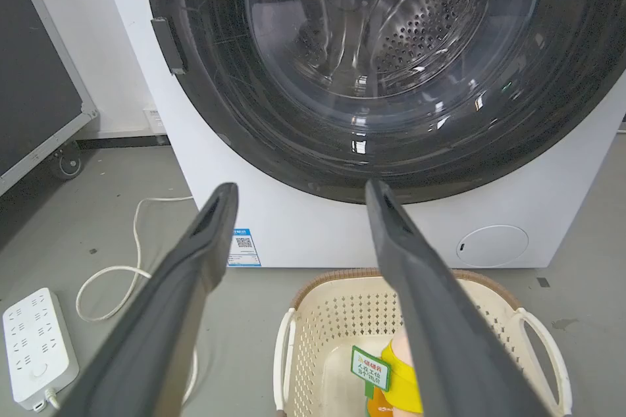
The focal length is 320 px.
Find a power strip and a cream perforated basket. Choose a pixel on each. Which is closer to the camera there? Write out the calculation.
Power strip: pixel (39, 350), depth ~ 55.4 cm
Cream perforated basket: pixel (343, 314), depth ~ 49.0 cm
Compare the depths: 49.0 < 55.4
Answer: cream perforated basket
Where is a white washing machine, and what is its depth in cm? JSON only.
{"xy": [426, 66], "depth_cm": 40.7}
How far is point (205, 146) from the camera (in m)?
0.469
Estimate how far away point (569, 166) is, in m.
0.428
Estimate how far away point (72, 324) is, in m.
0.621
